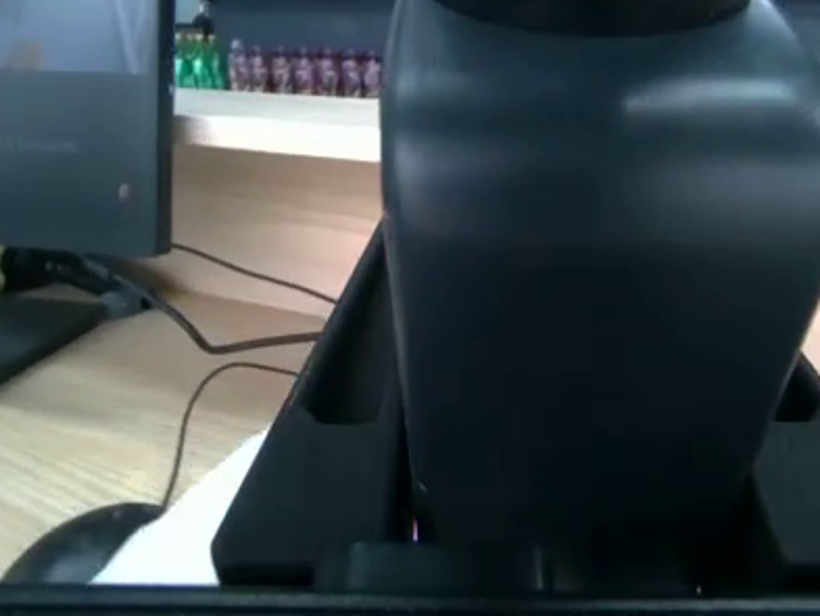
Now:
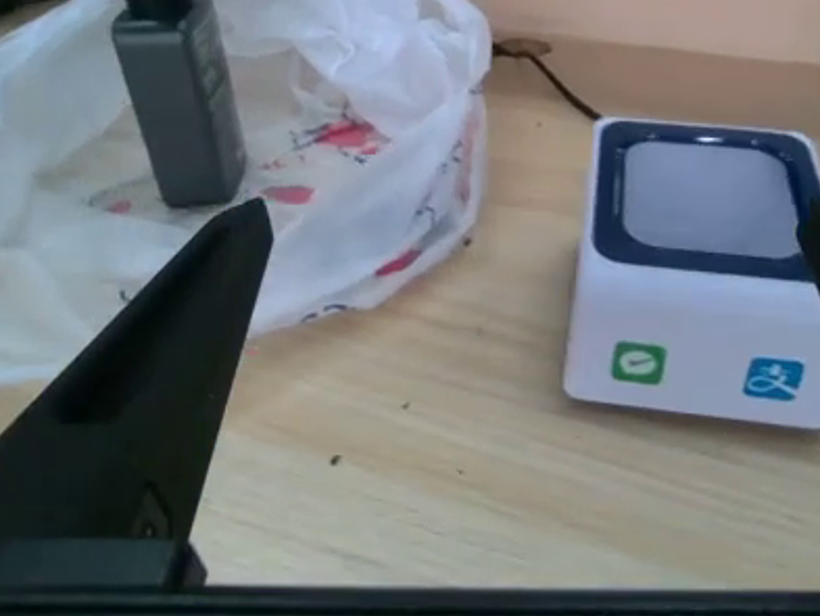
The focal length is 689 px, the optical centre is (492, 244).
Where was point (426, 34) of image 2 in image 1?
hidden
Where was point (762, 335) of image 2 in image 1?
out of view
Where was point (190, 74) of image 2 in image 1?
out of view
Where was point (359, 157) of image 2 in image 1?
out of view
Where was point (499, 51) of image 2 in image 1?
hidden
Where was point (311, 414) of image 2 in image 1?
out of view
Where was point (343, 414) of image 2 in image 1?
out of view
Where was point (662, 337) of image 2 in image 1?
out of view
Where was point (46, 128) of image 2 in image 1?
out of view
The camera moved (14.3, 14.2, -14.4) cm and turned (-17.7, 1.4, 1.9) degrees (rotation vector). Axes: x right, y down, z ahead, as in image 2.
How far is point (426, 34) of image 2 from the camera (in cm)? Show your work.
In image 1: hidden, so can't triangulate
Depth by eye ≈ 43.8 cm
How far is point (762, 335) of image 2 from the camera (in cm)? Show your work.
In image 1: out of view, so can't triangulate
Depth by eye ≈ 23.8 cm
